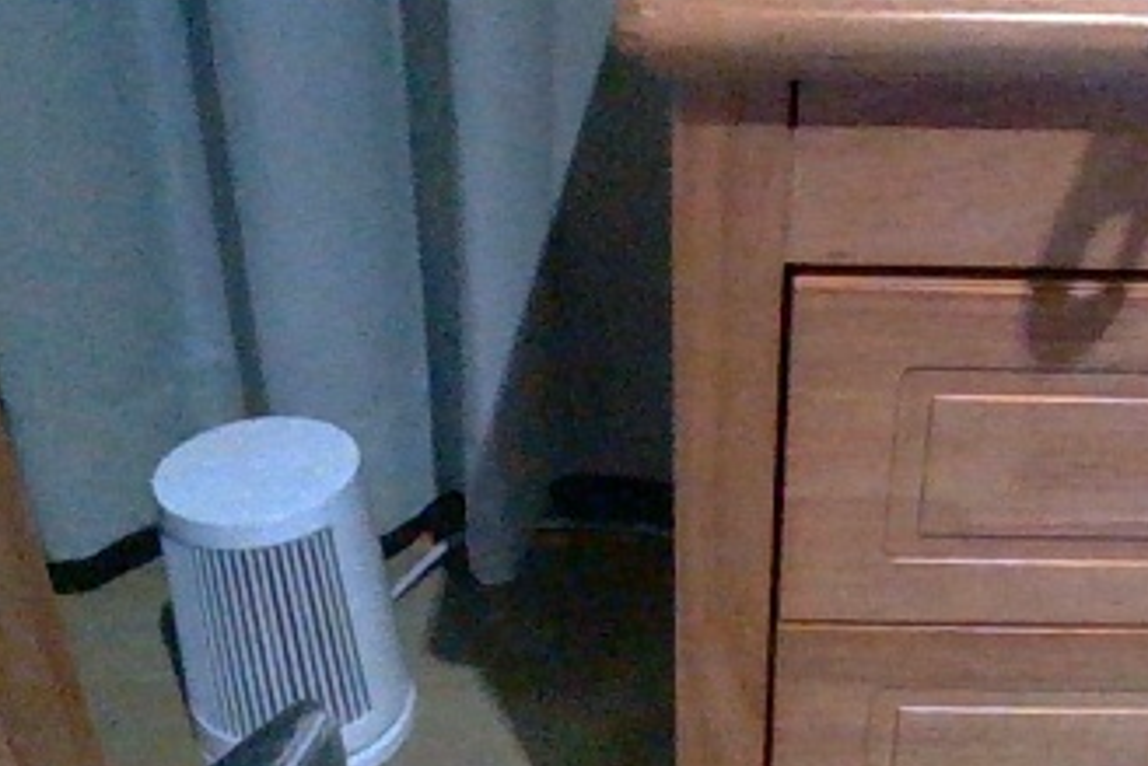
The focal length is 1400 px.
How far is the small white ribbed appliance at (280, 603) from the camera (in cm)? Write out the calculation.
True size ≈ 12.0 cm
Edge pixels: (171, 629), (386, 579)
Apparent size = sqrt((386 - 171)^2 + (629 - 579)^2) = 221 px
Depth = focal length * true size / apparent size = 1400 * 12.0 / 221 = 76.0 cm
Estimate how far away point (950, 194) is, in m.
0.445
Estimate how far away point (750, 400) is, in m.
0.478
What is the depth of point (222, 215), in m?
0.850
